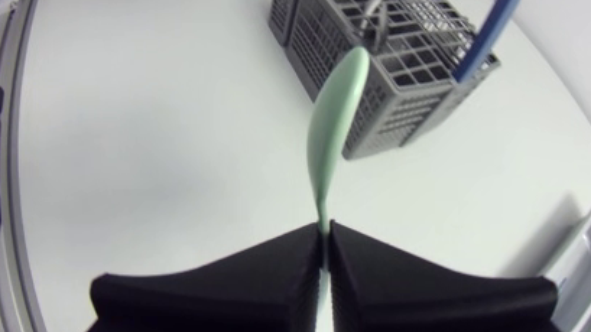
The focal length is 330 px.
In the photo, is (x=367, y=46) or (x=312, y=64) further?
(x=312, y=64)

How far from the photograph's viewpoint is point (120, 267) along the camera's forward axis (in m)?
0.245

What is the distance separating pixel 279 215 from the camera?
0.290 meters

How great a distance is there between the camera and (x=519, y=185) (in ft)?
1.158

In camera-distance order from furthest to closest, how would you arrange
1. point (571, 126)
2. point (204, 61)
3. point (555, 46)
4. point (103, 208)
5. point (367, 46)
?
point (555, 46) → point (571, 126) → point (204, 61) → point (103, 208) → point (367, 46)

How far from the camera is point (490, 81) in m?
0.430

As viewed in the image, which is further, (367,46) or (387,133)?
(387,133)

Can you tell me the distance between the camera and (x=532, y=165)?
0.374 m

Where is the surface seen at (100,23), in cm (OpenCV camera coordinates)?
(-26.2, -17.9, 34.7)

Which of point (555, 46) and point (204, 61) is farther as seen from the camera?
point (555, 46)

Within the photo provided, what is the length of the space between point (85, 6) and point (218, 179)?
0.335 meters

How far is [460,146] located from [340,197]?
0.565ft

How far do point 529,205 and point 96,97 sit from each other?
53.4 cm

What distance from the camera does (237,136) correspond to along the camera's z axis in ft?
1.038

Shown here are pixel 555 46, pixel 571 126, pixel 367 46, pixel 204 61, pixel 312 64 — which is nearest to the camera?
pixel 367 46

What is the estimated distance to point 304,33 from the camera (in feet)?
1.023

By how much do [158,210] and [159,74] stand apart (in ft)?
0.500

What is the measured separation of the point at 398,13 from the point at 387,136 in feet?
0.375

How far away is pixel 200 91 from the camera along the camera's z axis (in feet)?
1.084

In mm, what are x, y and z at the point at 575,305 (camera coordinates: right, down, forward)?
(330, 180, 262)

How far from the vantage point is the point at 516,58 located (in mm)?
481

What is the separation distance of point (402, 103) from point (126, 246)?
25.9 cm

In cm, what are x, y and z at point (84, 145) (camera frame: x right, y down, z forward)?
(-21.3, -1.7, 28.1)
